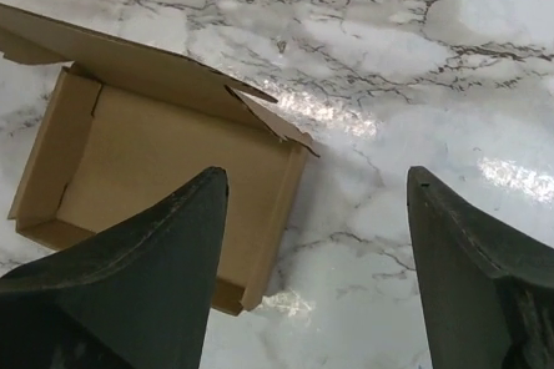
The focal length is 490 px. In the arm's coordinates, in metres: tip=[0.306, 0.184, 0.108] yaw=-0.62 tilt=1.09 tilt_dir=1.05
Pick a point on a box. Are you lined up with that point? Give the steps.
Box: pixel (139, 116)
Going straight down, the gripper lands at: (359, 193)
Error right in the image ≈ -0.120 m
Error up in the image ≈ 0.044 m
Image right, in the arm's axes = (cos(yaw), sin(yaw)) = (cos(-0.62), sin(-0.62)) = (0.814, -0.581)
Image up, in the arm's axes = (-sin(yaw), cos(yaw)) = (0.581, 0.814)
Move = error right × image right + error up × image up = -0.120 × (0.814, -0.581) + 0.044 × (0.581, 0.814) = (-0.072, 0.106) m
Goal = tip + move = (0.306, 0.184) + (-0.072, 0.106) = (0.234, 0.290) m
Length of the move = √((-0.072)² + 0.106²) = 0.128 m
Lined up (within 0.02 m)? 0.128 ≥ 0.02, so no
